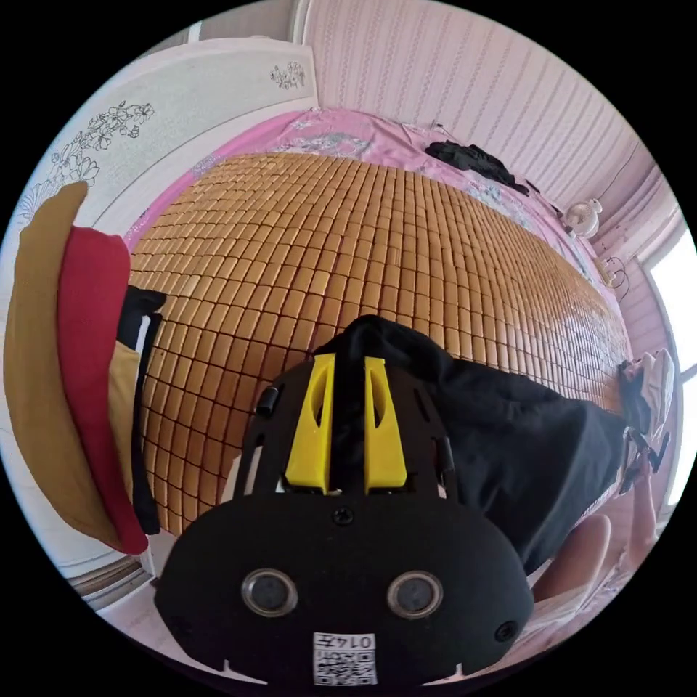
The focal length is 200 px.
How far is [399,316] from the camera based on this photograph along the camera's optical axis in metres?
0.34

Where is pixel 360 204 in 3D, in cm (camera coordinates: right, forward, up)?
(2.2, 42.4, 37.4)

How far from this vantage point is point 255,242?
35.1 cm

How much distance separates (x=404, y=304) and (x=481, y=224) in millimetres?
471

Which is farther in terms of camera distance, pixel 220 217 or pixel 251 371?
pixel 220 217

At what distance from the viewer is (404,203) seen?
0.45m

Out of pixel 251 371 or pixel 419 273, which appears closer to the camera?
pixel 251 371

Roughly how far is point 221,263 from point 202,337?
15.8 cm

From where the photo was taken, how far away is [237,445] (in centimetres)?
24.6

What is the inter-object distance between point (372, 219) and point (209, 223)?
396mm

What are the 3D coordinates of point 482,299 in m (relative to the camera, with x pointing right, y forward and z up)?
(0.281, 0.377, 0.121)

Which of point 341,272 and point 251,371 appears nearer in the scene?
point 251,371

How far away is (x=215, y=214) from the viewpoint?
370 millimetres

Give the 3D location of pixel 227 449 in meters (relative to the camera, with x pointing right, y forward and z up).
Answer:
(-0.177, 0.242, -0.133)

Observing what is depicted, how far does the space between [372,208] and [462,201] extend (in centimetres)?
36.9

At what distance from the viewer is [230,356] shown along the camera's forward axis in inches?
11.09

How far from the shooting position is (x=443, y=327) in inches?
13.48

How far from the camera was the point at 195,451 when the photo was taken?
232 mm

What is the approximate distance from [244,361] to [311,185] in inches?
19.59

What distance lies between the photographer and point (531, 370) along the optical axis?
0.34 m

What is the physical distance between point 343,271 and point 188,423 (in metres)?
0.36
